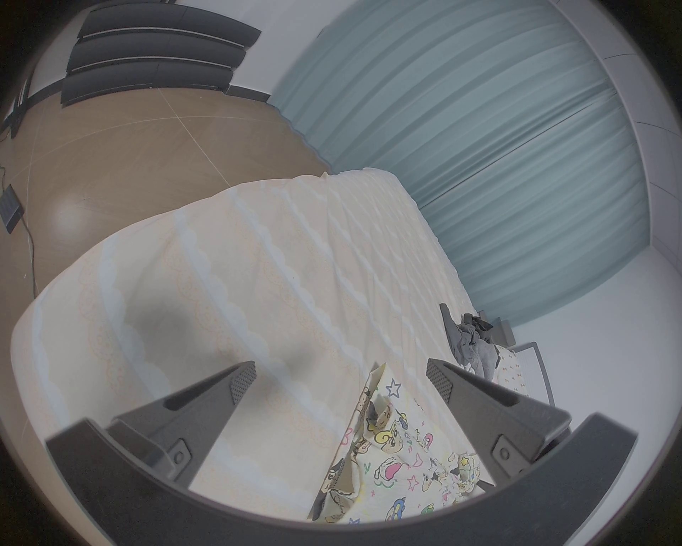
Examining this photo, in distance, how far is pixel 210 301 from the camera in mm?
128

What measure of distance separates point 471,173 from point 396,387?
1535 mm

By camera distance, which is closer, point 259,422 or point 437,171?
point 259,422

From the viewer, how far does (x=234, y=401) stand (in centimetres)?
6.8

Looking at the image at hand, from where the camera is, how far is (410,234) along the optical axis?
25.70 inches

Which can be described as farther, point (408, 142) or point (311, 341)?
point (408, 142)

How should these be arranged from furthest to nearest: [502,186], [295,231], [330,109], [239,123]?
[330,109]
[502,186]
[239,123]
[295,231]

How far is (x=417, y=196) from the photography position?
4.409 feet

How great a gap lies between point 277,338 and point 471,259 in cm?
176.7

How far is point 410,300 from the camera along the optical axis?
0.40 metres

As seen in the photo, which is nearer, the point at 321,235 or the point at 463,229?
the point at 321,235

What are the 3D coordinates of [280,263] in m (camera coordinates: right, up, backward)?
(-0.065, 0.010, -0.197)

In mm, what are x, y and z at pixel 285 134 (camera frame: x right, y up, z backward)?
(-440, 1113, -1242)

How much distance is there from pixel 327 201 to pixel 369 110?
1.38 metres

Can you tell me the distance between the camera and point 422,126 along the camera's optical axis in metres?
1.06

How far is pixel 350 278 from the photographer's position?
0.27 m

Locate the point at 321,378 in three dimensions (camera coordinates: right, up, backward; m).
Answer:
(-0.018, -0.105, -0.168)

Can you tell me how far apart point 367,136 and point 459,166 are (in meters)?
0.74

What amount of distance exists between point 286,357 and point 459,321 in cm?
77.0

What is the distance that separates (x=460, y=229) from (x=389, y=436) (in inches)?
62.91

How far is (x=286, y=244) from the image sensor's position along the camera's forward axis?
0.22 meters

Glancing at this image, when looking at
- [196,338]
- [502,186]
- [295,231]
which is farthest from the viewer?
[502,186]

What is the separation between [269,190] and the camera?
24.4cm
